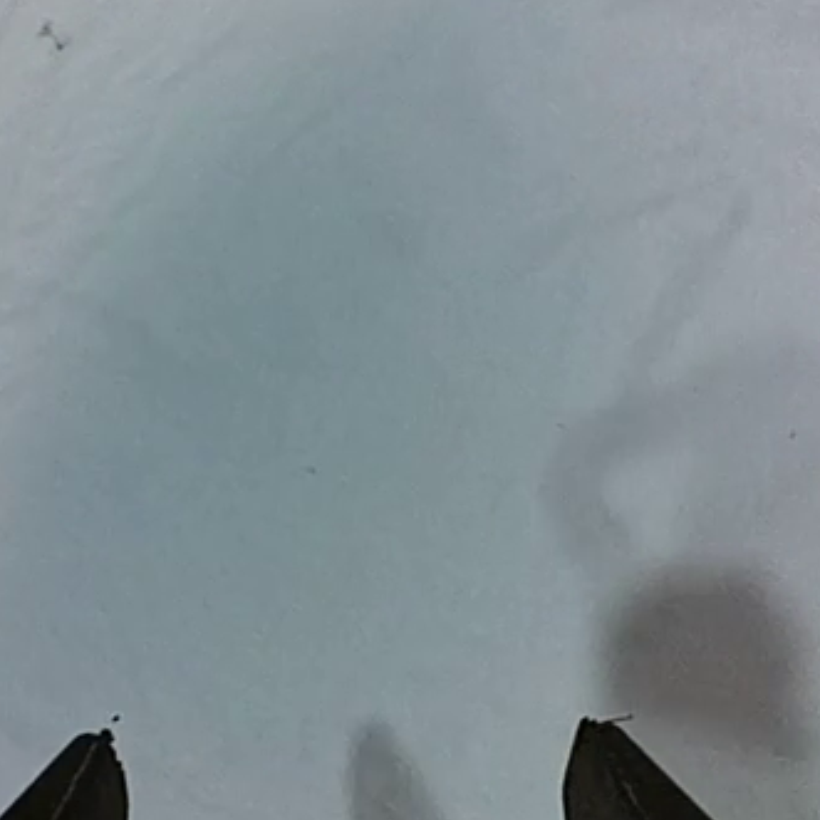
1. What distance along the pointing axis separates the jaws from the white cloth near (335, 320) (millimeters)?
About 124 millimeters, forward only.
